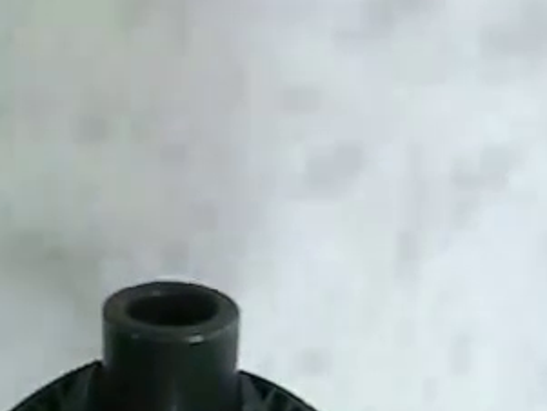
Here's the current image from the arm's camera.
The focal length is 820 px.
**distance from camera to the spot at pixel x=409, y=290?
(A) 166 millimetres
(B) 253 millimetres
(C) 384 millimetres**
(A)

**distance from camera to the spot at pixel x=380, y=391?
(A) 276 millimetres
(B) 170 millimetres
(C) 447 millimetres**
(B)

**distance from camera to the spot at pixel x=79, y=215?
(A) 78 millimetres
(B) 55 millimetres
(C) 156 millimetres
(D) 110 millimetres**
(C)

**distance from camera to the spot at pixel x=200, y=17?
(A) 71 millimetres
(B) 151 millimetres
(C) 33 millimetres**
(B)

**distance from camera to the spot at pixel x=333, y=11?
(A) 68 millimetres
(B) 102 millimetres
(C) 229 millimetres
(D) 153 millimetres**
(D)

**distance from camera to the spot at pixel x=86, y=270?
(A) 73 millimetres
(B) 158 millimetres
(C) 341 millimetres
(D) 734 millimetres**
(B)

